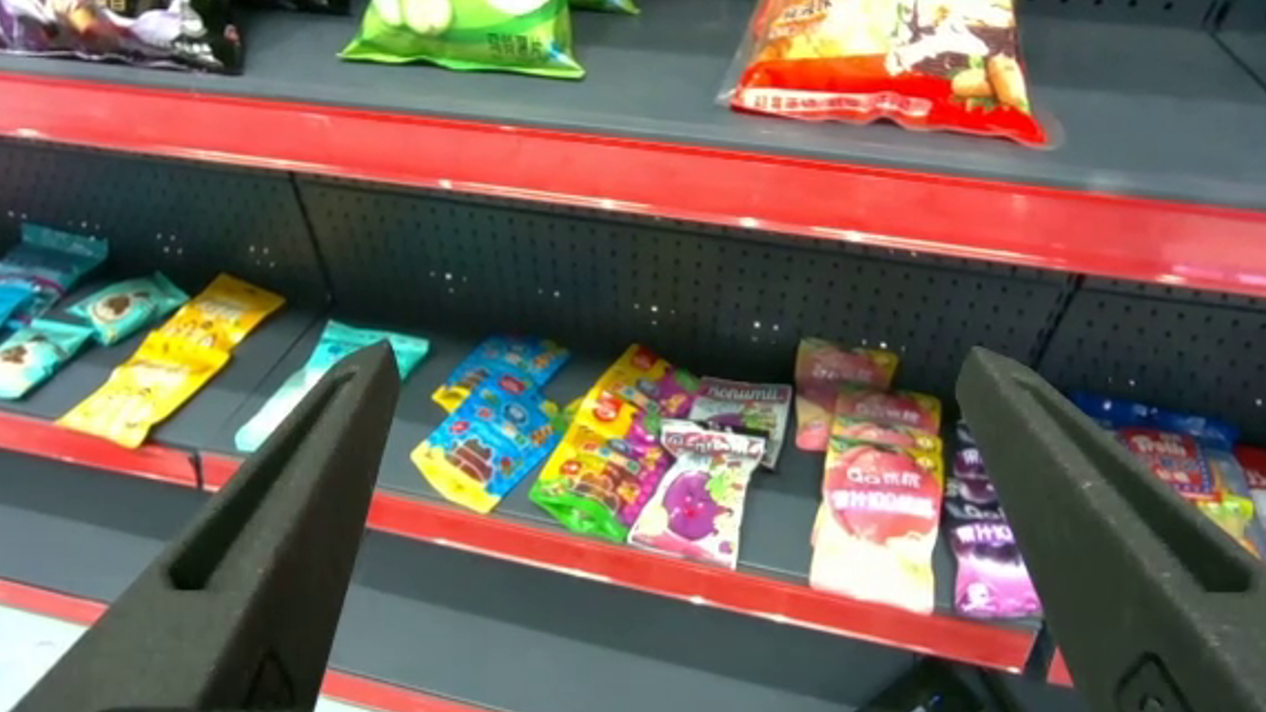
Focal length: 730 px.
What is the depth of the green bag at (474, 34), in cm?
49.0
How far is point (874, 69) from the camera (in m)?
0.405
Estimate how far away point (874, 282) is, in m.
0.754
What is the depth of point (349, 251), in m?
0.883
